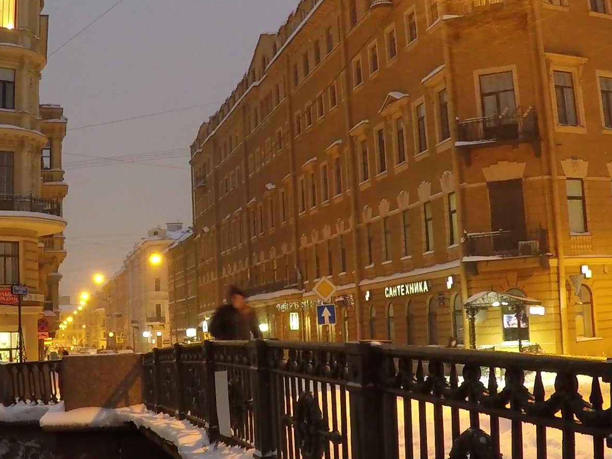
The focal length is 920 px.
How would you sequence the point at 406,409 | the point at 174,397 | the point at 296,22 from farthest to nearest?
1. the point at 296,22
2. the point at 174,397
3. the point at 406,409

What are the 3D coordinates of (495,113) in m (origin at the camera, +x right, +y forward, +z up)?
(6.35, 31.57, 3.97)

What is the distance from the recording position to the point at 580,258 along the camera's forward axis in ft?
102

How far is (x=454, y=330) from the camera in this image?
104ft

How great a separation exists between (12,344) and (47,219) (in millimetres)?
4955

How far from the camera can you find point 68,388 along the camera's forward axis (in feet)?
40.4

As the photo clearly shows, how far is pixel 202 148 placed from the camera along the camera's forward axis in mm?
75073

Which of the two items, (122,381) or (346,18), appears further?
(346,18)

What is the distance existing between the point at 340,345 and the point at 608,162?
2804 centimetres

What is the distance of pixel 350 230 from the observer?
132 ft

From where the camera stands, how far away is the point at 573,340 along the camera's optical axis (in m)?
30.3

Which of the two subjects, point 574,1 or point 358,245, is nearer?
point 574,1

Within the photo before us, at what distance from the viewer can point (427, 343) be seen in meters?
34.9

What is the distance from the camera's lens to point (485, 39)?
31.7 m

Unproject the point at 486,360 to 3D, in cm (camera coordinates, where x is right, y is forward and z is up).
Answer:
(78, 414, -56)

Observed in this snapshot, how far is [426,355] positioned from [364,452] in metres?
0.96

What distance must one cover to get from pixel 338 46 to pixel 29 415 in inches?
1216

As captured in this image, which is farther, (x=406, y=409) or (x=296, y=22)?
(x=296, y=22)

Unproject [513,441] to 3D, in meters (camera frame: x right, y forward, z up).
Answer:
(0.80, 3.72, -0.82)

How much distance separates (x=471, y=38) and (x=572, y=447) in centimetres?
2965

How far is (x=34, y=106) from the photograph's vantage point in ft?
116

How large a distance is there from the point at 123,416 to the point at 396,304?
25.4 m

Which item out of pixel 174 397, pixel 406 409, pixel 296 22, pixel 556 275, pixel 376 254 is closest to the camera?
pixel 406 409
